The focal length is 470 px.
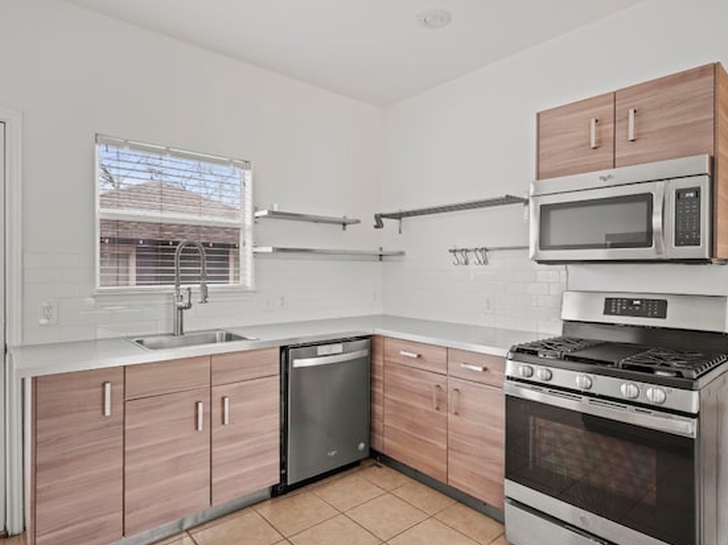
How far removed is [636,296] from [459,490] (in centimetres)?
145

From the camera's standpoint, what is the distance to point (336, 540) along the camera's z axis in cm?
236

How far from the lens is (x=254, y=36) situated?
295cm

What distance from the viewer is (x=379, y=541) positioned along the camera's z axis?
2341mm

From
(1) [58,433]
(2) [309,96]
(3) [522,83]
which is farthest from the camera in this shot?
(2) [309,96]

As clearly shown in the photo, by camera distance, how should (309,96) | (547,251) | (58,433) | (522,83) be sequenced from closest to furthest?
(58,433) → (547,251) → (522,83) → (309,96)

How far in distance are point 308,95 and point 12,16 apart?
183 centimetres

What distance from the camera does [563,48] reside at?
2.84 m

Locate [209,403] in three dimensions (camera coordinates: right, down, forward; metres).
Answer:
(-0.81, 0.68, 2.51)

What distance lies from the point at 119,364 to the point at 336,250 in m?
1.82

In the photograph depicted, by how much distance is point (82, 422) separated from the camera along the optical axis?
2.13 metres

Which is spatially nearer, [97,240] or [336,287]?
[97,240]

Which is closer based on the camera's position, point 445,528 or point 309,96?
point 445,528

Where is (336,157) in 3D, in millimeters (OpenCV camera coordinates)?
(-224, -946, 3890)

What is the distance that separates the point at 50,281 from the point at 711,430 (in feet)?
10.5

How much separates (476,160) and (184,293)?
2190 mm

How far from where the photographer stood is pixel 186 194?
3.14 meters

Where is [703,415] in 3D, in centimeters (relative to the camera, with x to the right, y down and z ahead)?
(127, 53, 171)

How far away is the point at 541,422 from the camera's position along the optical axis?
213 cm

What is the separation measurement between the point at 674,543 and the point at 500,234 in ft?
6.48

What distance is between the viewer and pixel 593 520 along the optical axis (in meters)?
1.94

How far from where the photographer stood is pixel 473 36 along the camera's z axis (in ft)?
9.47

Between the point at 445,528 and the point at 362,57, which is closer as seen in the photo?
the point at 445,528
